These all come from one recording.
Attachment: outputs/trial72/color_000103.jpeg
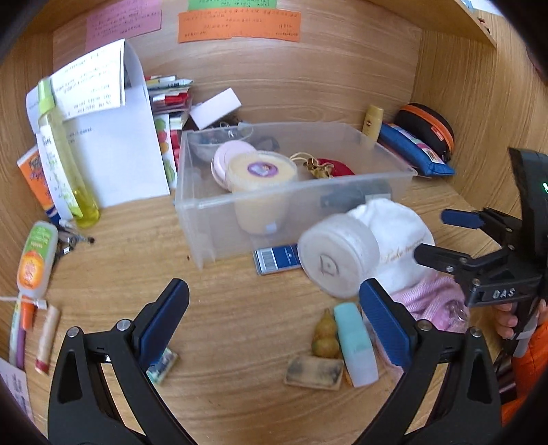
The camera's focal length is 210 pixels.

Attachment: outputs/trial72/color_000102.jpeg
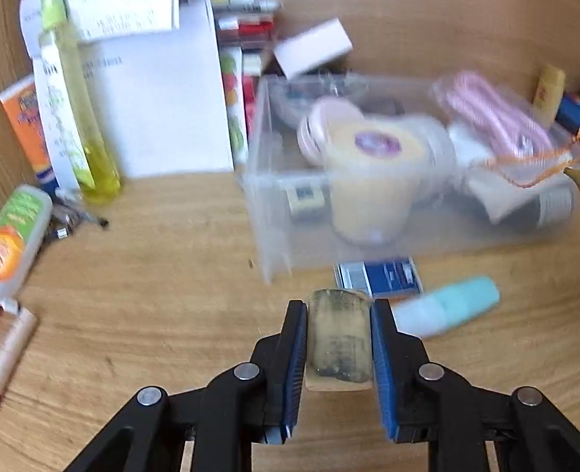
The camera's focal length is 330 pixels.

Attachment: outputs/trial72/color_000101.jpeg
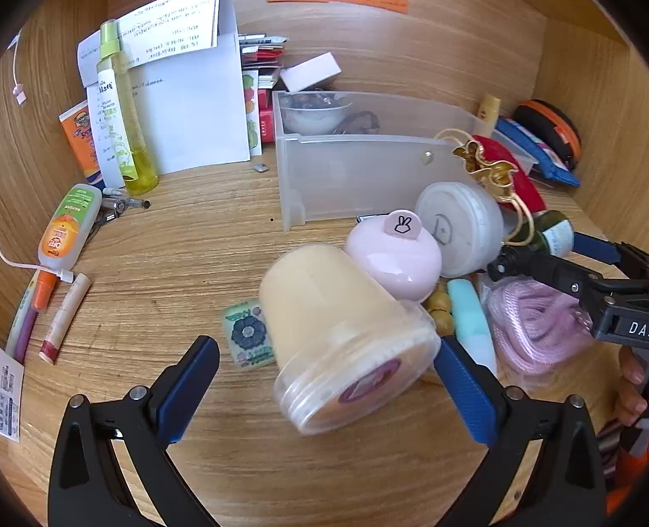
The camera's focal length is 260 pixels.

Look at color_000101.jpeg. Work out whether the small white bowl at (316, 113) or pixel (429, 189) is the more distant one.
The small white bowl at (316, 113).
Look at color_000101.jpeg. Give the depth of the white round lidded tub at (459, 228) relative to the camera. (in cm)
14.5 centimetres.
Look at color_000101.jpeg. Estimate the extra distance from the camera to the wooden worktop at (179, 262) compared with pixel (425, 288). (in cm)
3.8 centimetres.
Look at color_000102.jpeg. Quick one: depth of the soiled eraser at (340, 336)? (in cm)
11.0 centimetres.
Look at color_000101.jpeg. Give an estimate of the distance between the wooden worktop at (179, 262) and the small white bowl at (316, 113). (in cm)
22.7 centimetres.
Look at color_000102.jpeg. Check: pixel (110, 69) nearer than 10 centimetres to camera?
No.
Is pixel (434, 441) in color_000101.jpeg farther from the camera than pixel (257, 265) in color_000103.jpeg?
No.
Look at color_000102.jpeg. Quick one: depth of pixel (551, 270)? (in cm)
18.2 centimetres.
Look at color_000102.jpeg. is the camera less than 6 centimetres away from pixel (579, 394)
No.
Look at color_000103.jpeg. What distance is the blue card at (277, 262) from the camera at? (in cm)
18.9 centimetres.
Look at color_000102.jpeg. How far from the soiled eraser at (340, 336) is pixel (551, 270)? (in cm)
18.8 centimetres.
